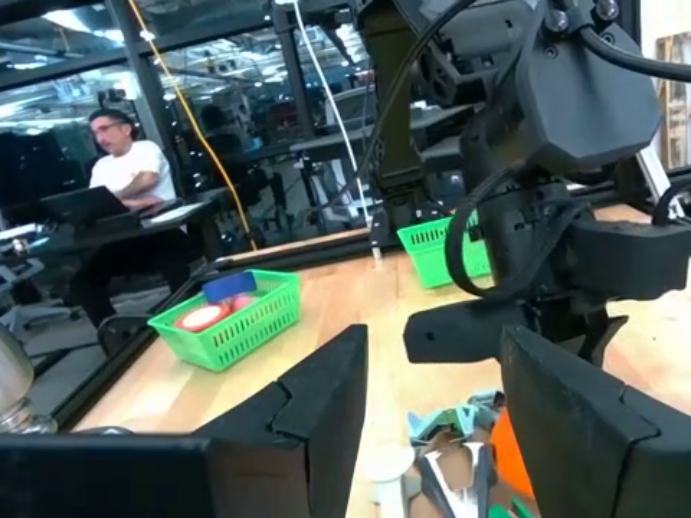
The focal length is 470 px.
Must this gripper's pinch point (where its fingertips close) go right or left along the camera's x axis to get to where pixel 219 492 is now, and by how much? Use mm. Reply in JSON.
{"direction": "left", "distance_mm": 31}

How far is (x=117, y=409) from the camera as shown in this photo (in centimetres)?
51.5

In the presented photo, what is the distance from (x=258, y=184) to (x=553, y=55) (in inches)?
117.54

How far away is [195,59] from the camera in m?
3.078

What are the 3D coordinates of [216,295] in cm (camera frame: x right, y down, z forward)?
(-16.3, 4.7, 61.5)

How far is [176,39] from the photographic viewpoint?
3.065 m

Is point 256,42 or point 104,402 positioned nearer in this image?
point 104,402

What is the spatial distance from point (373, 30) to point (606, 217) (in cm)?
45.7

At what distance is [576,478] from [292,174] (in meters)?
3.083

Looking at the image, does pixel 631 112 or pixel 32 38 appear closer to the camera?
pixel 631 112

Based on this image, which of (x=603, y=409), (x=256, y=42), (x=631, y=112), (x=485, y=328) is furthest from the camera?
(x=256, y=42)

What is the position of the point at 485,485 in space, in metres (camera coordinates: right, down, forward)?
(0.086, 0.139, 0.276)

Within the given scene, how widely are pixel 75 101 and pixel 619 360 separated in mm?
3720

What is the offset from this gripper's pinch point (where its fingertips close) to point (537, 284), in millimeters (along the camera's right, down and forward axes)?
(80, -7, 127)

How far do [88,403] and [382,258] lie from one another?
0.446 meters

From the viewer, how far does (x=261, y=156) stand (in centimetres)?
307.0

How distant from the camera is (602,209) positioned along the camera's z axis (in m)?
0.723

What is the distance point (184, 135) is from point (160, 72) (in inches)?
16.67

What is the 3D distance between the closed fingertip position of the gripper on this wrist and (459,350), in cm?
14.1

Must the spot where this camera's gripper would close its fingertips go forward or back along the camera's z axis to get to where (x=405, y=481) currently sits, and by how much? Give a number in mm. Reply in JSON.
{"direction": "forward", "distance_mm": 193}

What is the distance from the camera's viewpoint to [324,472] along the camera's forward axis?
0.068 metres

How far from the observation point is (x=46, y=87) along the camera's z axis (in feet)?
10.711

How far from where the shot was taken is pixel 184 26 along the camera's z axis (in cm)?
304.2

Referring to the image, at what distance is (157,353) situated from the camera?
0.631 metres

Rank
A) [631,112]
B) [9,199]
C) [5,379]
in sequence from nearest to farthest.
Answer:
[631,112] < [5,379] < [9,199]

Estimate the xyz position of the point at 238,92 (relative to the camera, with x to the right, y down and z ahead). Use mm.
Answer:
(-684, -1073, 3090)

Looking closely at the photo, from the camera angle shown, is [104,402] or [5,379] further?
[104,402]
